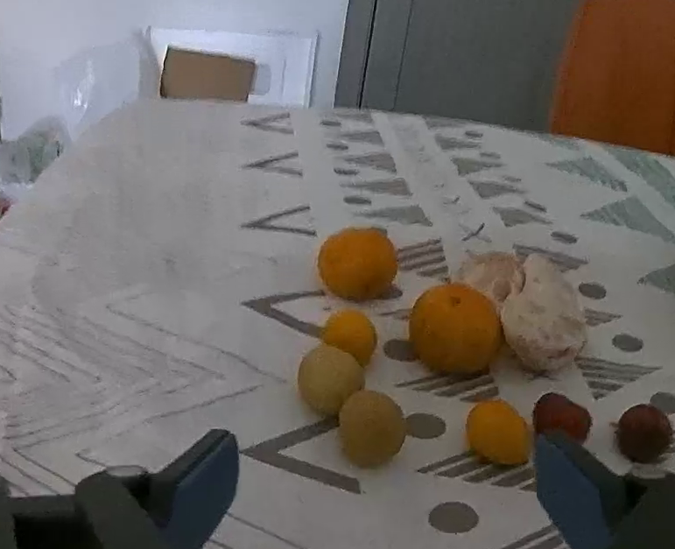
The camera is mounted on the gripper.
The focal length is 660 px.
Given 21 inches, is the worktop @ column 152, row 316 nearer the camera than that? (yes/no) yes
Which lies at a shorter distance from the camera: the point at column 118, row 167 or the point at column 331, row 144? point at column 118, row 167
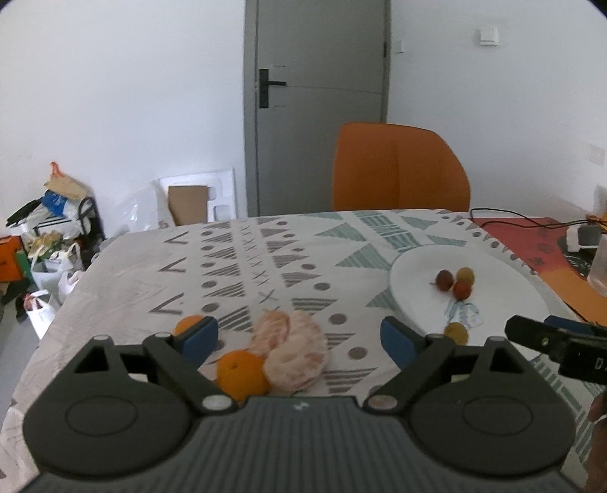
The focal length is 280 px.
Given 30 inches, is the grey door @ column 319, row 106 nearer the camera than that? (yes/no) no
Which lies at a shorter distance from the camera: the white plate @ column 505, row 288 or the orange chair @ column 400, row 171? white plate
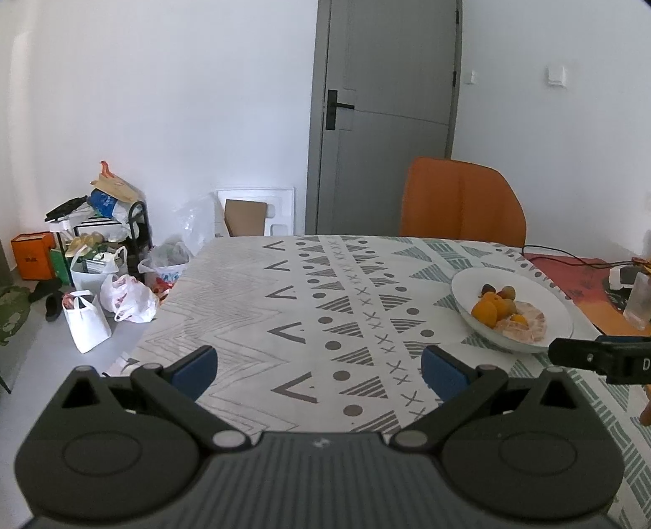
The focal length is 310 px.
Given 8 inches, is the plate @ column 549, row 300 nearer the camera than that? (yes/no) no
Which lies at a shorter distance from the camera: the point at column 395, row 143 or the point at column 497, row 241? point at column 497, row 241
